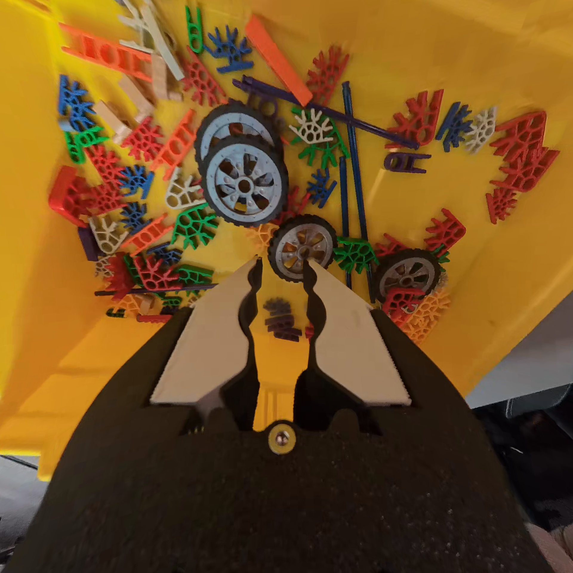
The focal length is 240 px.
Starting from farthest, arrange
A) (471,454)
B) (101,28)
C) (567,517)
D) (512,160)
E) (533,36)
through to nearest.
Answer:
(567,517)
(512,160)
(101,28)
(533,36)
(471,454)

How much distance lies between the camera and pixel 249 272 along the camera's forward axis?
0.118m

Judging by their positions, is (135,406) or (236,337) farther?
(236,337)

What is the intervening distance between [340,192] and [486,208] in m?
0.097

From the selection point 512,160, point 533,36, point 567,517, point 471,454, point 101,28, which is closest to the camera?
point 471,454

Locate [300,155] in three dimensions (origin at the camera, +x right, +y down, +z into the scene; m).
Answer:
(0.008, -0.070, 0.129)

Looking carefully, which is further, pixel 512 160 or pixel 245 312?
pixel 512 160

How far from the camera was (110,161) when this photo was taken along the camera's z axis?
128 mm

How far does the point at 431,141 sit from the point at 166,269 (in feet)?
0.589

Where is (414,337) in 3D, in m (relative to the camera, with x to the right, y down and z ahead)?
(0.109, 0.044, 0.205)

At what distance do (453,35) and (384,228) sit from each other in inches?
3.47

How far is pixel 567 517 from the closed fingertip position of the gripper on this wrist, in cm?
150.9

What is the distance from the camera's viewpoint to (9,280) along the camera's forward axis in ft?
0.365

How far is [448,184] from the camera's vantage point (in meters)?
0.145

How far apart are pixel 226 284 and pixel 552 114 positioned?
18.8 centimetres

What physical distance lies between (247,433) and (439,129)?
0.547 feet

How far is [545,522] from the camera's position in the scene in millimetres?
885

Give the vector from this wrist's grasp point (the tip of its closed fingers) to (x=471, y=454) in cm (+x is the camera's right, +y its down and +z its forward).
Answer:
(4.1, 5.2, -9.9)

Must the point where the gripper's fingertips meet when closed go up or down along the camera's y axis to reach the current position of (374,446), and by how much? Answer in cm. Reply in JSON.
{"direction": "down", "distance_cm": 4.8}

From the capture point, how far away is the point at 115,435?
0.184 feet

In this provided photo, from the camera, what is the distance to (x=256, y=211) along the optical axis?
133 mm

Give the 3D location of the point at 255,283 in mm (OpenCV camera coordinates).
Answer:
(-16, -1, 121)

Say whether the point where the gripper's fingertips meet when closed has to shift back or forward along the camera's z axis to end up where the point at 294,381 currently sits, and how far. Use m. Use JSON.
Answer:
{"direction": "forward", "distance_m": 0.025}

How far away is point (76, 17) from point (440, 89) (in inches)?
6.56

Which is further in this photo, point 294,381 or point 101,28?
point 294,381

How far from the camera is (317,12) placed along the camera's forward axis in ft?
0.301

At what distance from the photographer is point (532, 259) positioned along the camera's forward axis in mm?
140
